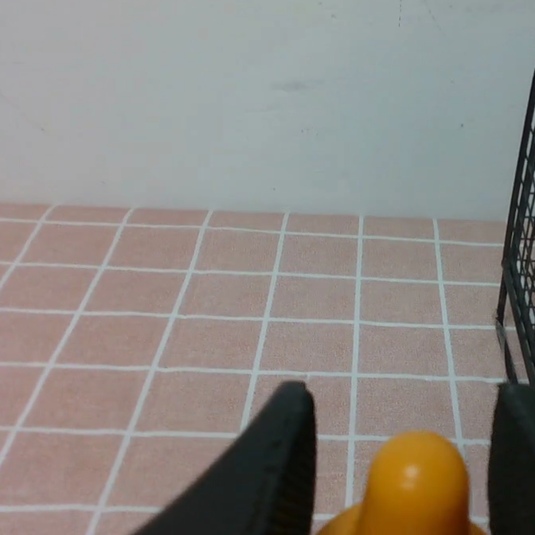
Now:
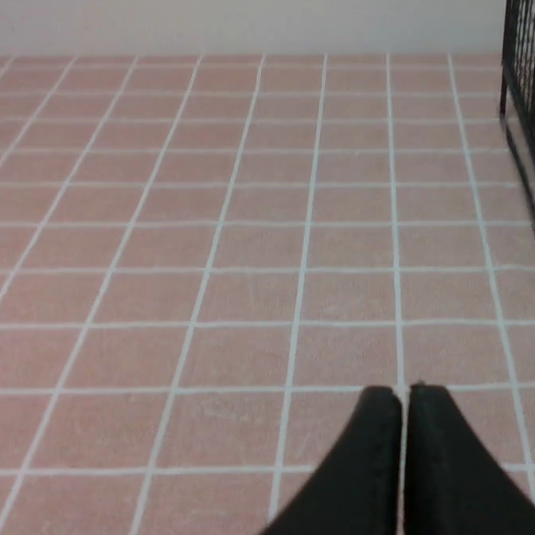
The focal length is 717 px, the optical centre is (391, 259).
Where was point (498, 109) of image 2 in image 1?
[495, 314]
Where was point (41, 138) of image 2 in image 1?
out of view
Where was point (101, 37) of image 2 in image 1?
[6, 181]
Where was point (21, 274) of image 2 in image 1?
out of view
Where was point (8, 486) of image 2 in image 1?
out of view
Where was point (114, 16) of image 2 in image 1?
[22, 159]
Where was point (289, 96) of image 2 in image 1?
[232, 277]
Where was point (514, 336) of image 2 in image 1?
out of view
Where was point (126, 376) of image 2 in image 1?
out of view
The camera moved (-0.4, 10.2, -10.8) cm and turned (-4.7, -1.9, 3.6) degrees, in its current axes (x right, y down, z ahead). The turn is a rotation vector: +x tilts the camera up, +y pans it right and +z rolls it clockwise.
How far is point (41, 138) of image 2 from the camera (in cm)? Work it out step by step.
In image 1: out of view, so can't triangulate
Depth ≈ 47.4 cm
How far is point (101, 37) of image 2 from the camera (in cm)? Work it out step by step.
In image 1: (6, 181)
Lens distortion: small
Without the rotation = (6, 181) rotated by (4.7, 1.9, -3.6) degrees = (26, 146)
Shift in y = 146 − 37 = 109 px
Pixels from centre = 146 − 259 = -113 px
Depth = (focal length × move down − pixels from centre × move ahead) ÷ shift = (717 × 10.2 − (-113) × (-10.8)) ÷ 109 = (7313.4 − 1220.4) ÷ 109 = 6093 ÷ 109 = 55.9 cm
